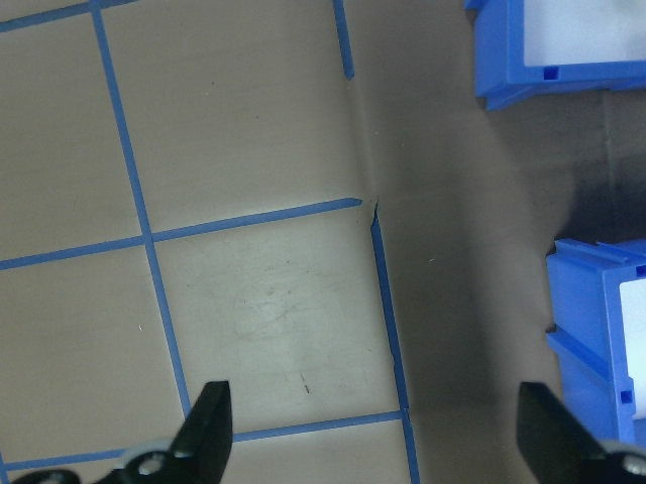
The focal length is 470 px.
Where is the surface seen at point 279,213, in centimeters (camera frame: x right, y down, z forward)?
(-5.0, -3.0, 48.1)

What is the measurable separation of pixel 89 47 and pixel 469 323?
47.9cm

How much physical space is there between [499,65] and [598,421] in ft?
1.060

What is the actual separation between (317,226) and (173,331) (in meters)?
0.196

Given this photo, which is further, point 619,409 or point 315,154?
point 315,154

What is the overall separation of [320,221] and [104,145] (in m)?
0.237

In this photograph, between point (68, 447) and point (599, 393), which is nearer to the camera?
point (599, 393)

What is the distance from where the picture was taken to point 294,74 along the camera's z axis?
460 mm

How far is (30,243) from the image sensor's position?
0.503 m

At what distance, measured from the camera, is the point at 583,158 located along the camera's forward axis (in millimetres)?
454

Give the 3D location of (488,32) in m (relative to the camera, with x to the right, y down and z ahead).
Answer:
(0.138, -0.181, 0.401)

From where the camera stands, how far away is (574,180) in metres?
0.458

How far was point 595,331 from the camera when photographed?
388 mm

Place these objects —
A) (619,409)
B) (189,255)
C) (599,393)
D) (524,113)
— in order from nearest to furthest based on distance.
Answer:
(619,409) → (599,393) → (524,113) → (189,255)

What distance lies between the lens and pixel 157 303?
0.504m

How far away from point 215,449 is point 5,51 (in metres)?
0.525

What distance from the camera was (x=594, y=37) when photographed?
43.1 cm

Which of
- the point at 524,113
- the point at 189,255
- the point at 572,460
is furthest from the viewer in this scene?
the point at 189,255

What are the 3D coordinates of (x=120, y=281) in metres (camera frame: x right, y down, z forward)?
(-0.222, 0.042, 0.503)

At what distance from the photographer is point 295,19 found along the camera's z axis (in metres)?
0.453

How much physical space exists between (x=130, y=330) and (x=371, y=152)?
32.2cm

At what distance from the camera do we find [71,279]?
506 mm
